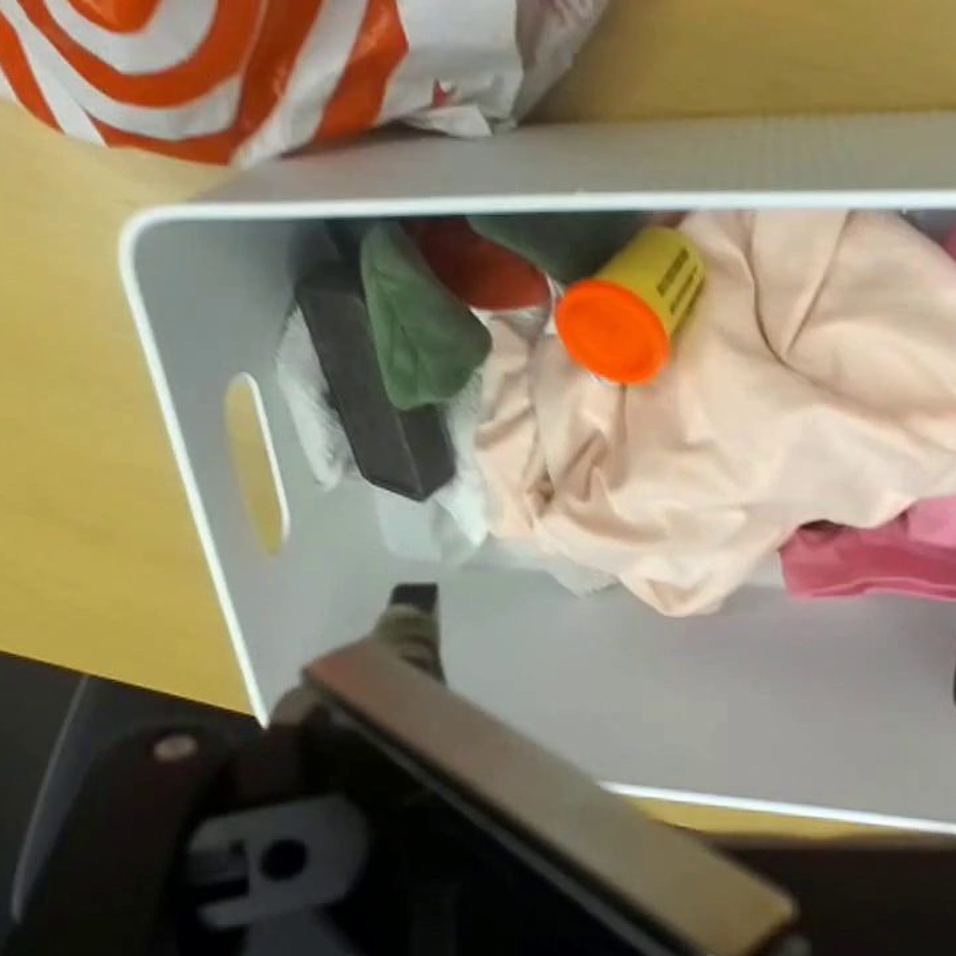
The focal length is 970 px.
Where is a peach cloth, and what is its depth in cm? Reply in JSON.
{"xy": [825, 409], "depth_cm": 39.8}
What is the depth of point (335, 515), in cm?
56.5
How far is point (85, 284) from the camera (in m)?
0.568
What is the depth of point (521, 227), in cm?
39.3
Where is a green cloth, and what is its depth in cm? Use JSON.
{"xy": [429, 333], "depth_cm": 39.8}
